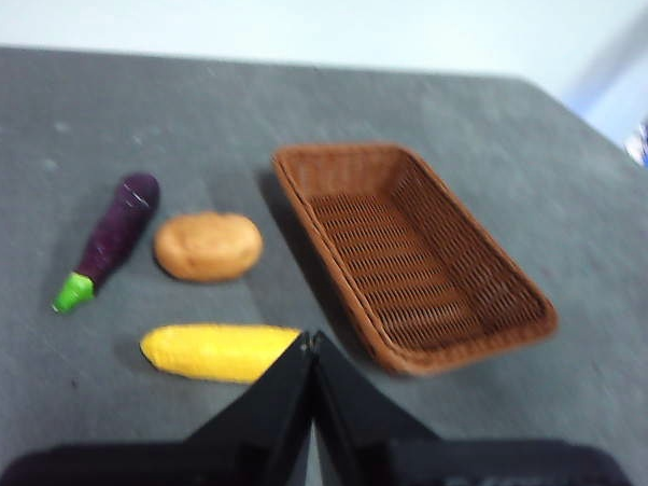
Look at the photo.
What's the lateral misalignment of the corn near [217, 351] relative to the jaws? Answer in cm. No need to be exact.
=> 7 cm to the left
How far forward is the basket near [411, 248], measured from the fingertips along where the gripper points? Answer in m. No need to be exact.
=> 0.40 m
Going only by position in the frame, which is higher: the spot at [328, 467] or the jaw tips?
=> the jaw tips
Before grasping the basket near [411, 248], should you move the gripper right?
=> yes
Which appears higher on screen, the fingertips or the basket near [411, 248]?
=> the basket near [411, 248]
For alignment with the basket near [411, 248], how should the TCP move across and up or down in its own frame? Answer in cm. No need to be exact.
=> 11 cm to the right and 12 cm down
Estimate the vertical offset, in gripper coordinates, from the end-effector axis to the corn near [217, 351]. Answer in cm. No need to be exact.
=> 13 cm down
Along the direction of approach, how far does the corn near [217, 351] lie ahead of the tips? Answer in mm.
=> 197 mm
